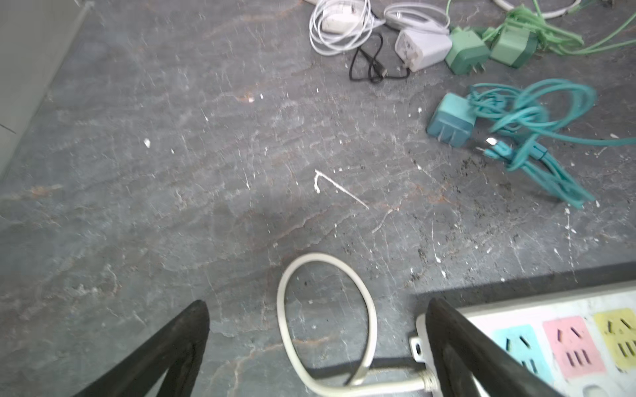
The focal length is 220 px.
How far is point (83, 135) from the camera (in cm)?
26.4
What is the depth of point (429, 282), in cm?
20.8
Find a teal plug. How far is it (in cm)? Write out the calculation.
Pixel: (451, 124)
Opposite edges: (435, 111), (472, 129)
Apparent size = √((472 - 435)² + (129 - 111)²) = 41 px
True size ≈ 4.3 cm
Depth = focal length · true size / apparent size = 220 · 4.3 / 41 = 23.1 cm
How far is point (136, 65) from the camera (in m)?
0.307
